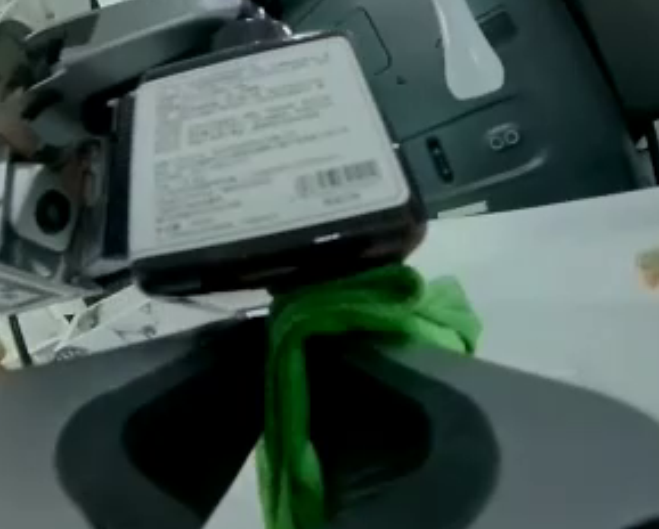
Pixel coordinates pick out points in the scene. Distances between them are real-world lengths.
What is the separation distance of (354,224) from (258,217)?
0.058 ft

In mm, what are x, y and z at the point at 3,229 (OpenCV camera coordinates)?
(-111, -4, 91)

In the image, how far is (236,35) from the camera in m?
0.102

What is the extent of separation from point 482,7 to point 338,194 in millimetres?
537

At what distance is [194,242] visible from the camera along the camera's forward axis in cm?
6.1

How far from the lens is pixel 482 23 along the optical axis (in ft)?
1.344

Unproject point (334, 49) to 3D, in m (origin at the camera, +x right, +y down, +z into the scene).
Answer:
(0.002, -0.052, 0.073)

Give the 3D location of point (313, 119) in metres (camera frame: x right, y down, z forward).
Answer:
(-0.003, -0.030, 0.067)

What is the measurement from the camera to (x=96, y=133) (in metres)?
0.127

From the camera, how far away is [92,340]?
752 mm

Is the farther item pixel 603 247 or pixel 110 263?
pixel 603 247

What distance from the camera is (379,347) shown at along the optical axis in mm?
94

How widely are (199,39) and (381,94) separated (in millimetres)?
529

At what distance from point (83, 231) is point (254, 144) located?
0.112m

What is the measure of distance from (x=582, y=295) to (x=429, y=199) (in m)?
0.405

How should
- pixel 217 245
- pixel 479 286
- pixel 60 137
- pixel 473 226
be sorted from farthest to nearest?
pixel 473 226 > pixel 479 286 > pixel 60 137 > pixel 217 245

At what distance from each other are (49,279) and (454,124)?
567 mm

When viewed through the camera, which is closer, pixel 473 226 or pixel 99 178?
pixel 99 178

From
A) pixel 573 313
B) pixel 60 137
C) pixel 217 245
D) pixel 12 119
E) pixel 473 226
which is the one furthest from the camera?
pixel 473 226

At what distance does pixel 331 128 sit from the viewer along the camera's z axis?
0.066 meters

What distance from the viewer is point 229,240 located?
2.42 inches

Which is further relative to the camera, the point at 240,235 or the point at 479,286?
the point at 479,286

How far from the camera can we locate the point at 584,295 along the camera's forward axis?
0.256 m
